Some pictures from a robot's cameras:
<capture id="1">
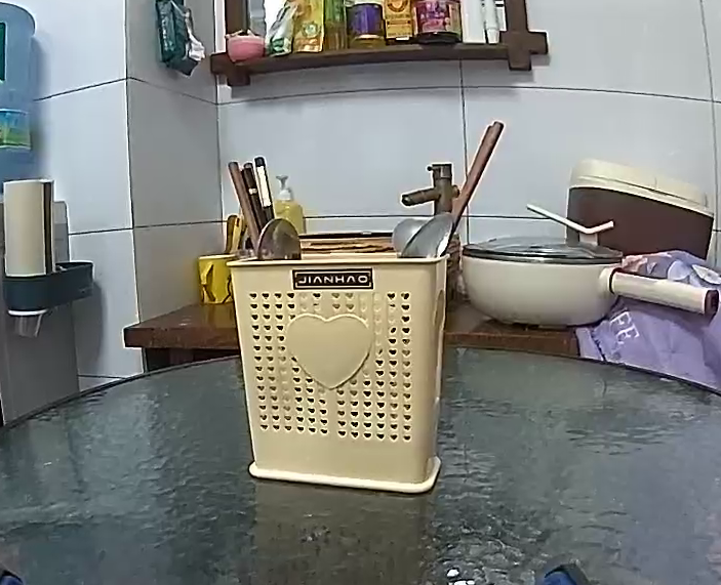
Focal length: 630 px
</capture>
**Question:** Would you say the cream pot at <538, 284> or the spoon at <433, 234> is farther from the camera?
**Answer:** the cream pot

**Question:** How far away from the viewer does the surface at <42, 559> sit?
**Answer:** 309 millimetres

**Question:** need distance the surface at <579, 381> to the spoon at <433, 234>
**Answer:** 362 millimetres

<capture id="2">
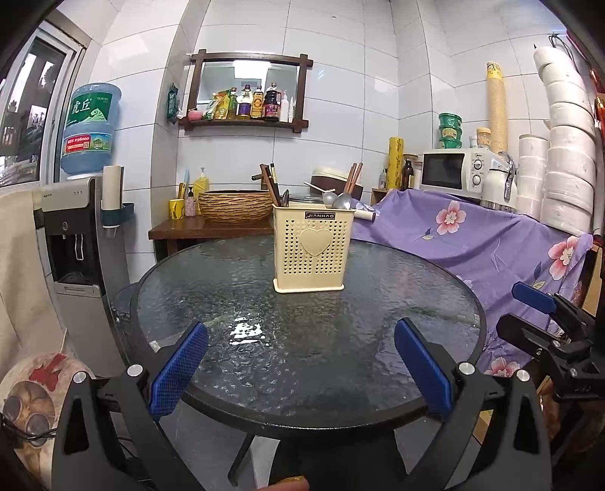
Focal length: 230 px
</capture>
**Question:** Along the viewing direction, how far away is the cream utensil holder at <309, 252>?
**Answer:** 405 millimetres

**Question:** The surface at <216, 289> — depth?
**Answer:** 420 millimetres

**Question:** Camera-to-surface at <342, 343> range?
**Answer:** 290 millimetres

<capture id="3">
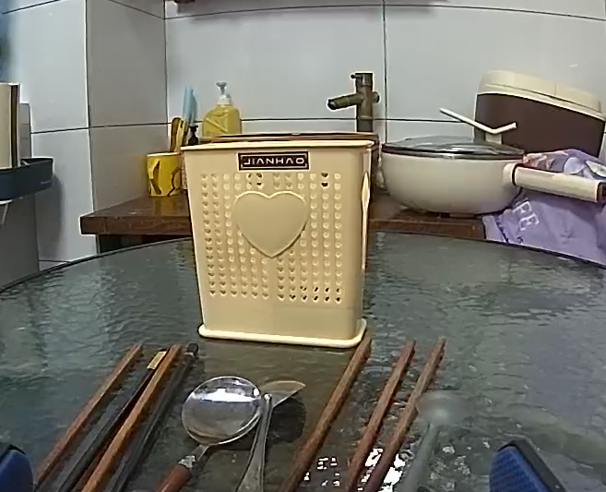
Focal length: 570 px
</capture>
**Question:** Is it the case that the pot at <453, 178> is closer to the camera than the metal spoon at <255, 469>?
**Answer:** no

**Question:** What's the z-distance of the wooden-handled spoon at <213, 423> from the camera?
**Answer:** 299 millimetres

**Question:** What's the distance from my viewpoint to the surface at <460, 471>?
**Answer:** 273 millimetres

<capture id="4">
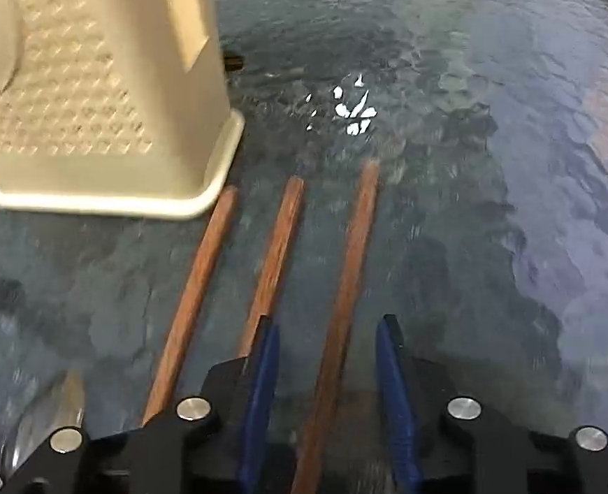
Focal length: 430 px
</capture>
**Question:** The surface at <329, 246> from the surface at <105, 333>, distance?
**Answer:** 88 millimetres

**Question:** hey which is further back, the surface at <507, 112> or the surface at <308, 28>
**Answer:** the surface at <308, 28>

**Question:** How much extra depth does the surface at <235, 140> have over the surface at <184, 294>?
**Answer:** 41 millimetres

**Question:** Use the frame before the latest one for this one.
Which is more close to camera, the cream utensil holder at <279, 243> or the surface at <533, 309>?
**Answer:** the cream utensil holder at <279, 243>

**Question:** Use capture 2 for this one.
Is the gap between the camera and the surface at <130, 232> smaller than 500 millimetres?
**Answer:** no

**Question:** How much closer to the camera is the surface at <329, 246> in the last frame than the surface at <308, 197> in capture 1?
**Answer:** 1331 millimetres

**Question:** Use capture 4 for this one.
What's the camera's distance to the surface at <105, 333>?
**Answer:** 143 millimetres

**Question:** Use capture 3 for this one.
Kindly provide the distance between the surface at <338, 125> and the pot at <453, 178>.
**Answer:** 529 millimetres

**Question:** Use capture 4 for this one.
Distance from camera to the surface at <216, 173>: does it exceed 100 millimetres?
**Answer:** yes

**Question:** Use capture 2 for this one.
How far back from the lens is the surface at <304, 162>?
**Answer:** 1364 millimetres

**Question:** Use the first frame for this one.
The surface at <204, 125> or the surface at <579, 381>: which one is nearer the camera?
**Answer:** the surface at <579, 381>

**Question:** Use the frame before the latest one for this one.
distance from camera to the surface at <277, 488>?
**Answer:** 261 millimetres

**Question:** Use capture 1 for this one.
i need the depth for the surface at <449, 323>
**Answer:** 1056 millimetres

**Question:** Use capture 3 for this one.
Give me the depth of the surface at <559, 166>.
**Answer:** 950 millimetres

